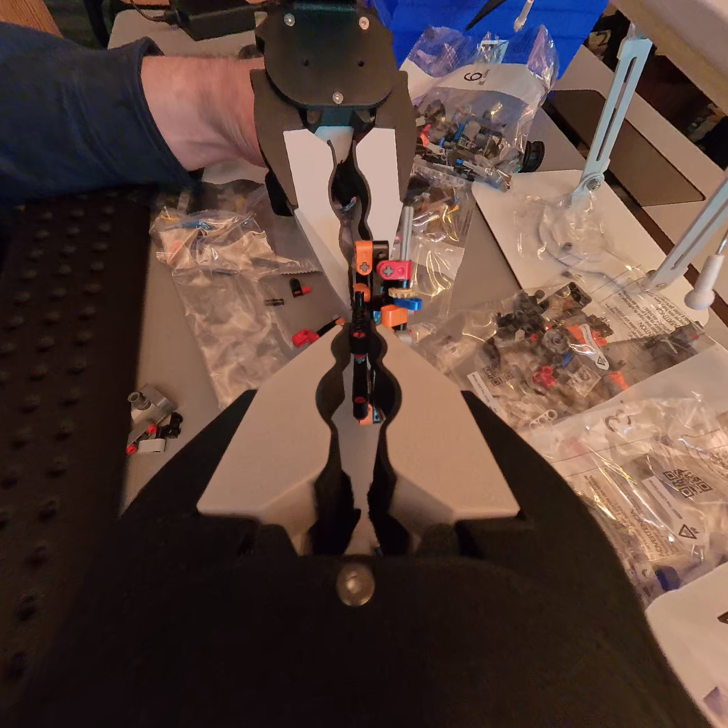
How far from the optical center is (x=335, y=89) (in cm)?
17.4

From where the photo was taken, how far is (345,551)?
0.20 meters

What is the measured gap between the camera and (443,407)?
89 mm

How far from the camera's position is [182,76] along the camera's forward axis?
0.767 ft

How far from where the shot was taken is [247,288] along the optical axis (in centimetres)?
25.9

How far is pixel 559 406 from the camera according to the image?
242 mm

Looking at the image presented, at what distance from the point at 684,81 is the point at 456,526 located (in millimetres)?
2610

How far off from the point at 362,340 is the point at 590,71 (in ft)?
2.30

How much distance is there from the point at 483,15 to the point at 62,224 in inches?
18.89

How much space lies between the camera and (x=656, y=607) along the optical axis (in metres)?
0.18

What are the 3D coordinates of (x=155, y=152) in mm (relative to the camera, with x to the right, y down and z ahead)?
(-167, -170, 256)

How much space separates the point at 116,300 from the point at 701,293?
0.36 metres

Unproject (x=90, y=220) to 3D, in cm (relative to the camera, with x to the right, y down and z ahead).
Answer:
(-23.1, -12.1, 27.0)

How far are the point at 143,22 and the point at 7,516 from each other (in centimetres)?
67.5

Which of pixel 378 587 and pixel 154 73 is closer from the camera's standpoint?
pixel 378 587

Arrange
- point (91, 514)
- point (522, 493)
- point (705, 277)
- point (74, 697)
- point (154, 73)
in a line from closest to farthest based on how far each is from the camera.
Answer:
point (74, 697), point (522, 493), point (705, 277), point (91, 514), point (154, 73)

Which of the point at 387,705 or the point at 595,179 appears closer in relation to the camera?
the point at 387,705

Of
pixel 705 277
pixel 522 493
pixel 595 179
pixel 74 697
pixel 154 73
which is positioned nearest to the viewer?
pixel 74 697

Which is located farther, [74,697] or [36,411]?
[36,411]

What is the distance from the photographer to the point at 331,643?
0.144 ft

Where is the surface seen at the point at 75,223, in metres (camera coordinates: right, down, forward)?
(-0.241, -0.117, 0.267)

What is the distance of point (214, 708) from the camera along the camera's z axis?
0.128 feet

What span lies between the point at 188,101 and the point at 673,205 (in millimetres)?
508
